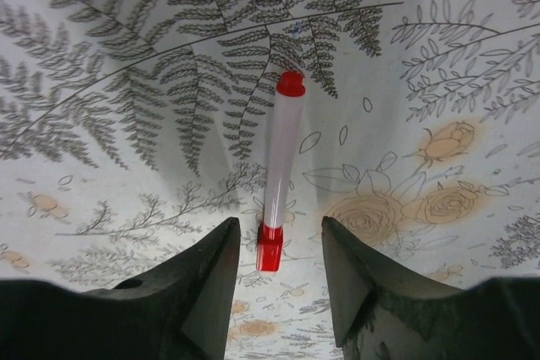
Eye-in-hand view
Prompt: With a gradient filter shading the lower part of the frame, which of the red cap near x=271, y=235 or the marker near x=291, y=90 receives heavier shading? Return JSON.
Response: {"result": "the red cap"}

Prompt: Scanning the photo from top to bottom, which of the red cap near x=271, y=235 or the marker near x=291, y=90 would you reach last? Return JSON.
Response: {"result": "the red cap"}

